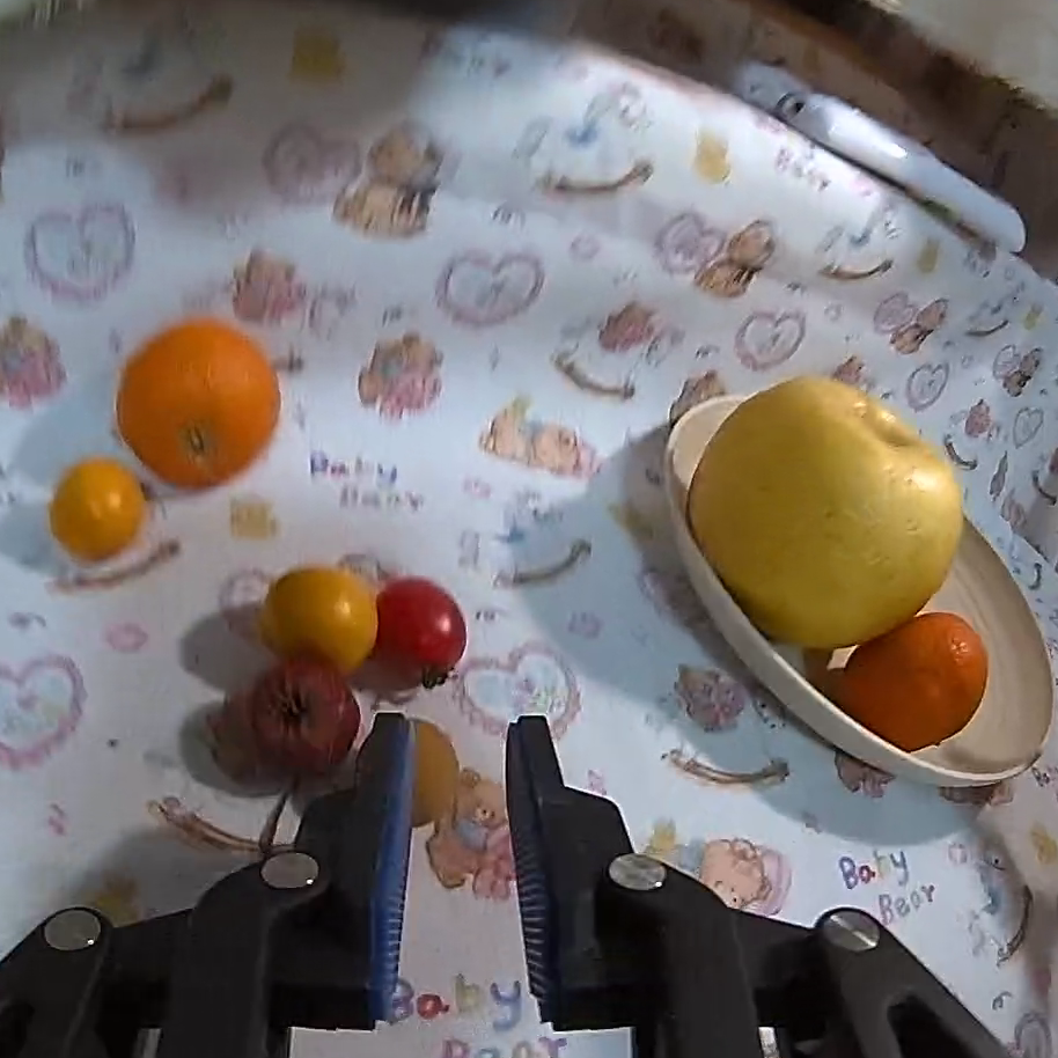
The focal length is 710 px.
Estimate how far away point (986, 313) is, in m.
0.28
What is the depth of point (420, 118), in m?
0.18
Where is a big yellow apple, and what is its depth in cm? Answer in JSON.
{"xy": [823, 513], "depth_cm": 17.0}
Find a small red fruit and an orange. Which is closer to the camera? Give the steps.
Small red fruit: pixel (302, 711), depth: about 14.9 cm
Orange: pixel (199, 397), depth: about 18.9 cm
Depths: 14.9 < 18.9
Closer: small red fruit
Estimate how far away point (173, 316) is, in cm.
20.3
